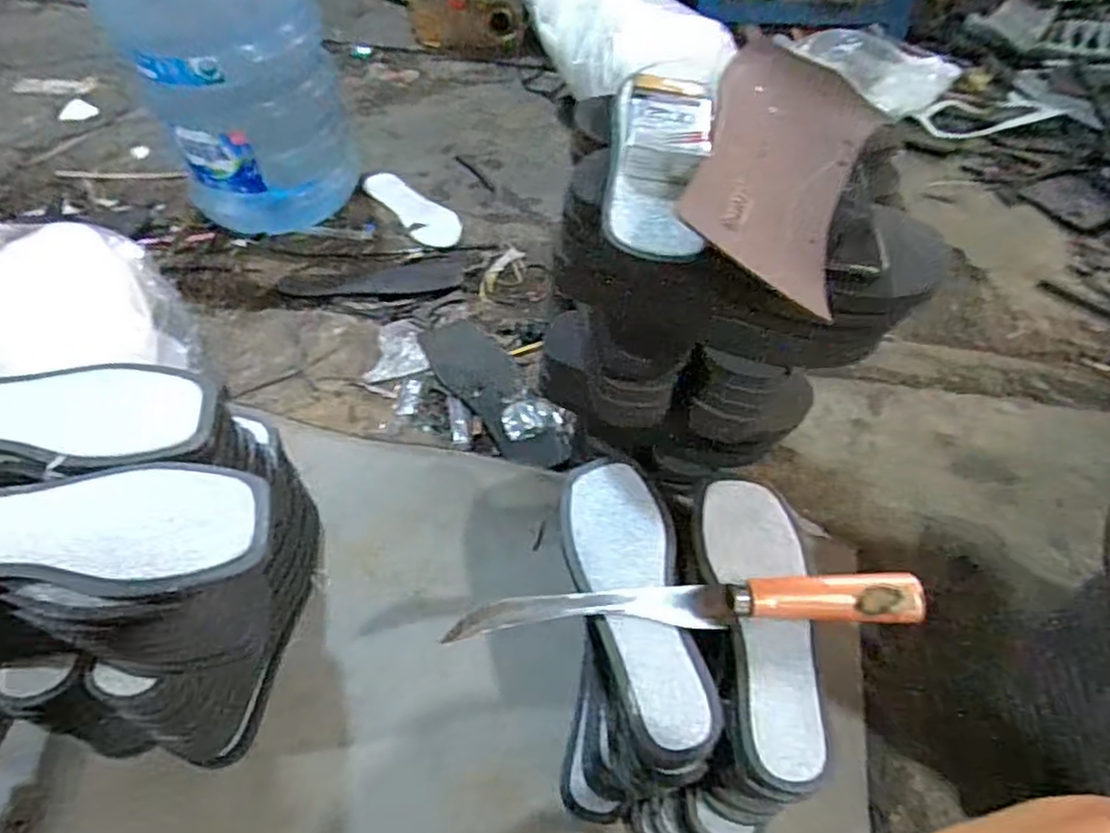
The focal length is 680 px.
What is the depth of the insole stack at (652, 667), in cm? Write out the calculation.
Opposite edges: (623, 462), (620, 816)
True size ≈ 30.5 cm
Size in the image = √((623 - 620)² + (816 - 462)²) = 354 px
Distance = focal length × true size / size in the image = 680 × 30.5 / 354 = 58.6 cm
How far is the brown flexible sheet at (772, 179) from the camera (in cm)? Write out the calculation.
Opposite edges: (822, 64), (748, 272)
True size ≈ 15.4 cm
Size in the image = √((822 - 748)² + (272 - 64)²) = 221 px
Distance = focal length × true size / size in the image = 680 × 15.4 / 221 = 47.4 cm
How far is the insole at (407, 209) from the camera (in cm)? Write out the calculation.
Opposite edges: (363, 180), (459, 241)
True size ≈ 18.8 cm
Size in the image = √((459 - 363)² + (241 - 180)²) = 114 px
Distance = focal length × true size / size in the image = 680 × 18.8 / 114 = 112.1 cm
